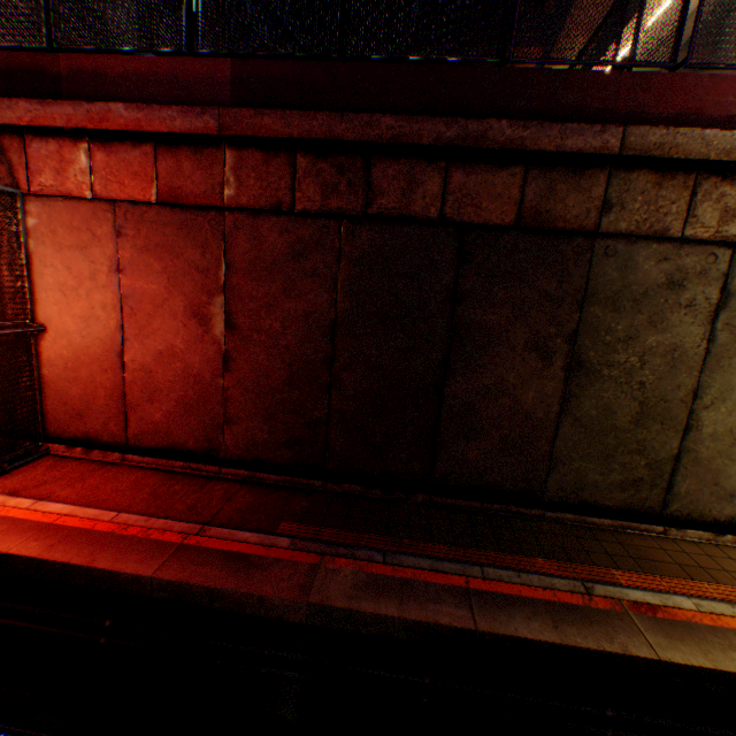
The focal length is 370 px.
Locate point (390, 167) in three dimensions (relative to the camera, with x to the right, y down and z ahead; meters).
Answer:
(0.36, -3.18, 5.83)

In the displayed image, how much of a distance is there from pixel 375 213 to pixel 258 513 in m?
5.28

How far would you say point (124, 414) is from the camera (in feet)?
23.8

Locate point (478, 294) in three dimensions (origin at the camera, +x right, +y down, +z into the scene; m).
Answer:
(1.84, -1.21, 6.09)

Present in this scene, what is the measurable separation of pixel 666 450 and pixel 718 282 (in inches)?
110

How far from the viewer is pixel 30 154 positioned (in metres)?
6.41

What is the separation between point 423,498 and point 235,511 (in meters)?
3.29

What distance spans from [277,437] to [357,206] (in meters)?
4.36

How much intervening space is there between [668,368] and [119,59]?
34.2 feet

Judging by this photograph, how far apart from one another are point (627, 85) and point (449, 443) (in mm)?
6147

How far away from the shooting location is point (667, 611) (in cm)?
475

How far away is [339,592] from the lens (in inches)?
181

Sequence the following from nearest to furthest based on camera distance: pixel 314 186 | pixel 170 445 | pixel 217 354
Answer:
pixel 314 186 → pixel 217 354 → pixel 170 445

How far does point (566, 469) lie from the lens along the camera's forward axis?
21.4 ft

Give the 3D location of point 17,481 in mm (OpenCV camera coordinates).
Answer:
(-6066, 1962, 6375)

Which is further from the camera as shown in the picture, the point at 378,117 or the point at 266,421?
the point at 266,421

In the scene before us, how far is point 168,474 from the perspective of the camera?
701cm

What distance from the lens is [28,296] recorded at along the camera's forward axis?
698 centimetres

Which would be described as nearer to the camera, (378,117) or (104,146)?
(378,117)

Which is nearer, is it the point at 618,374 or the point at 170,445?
the point at 618,374

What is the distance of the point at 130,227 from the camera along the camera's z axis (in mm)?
6488

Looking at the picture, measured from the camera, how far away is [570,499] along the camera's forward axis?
6.61m

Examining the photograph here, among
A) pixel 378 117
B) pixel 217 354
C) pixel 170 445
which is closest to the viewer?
pixel 378 117
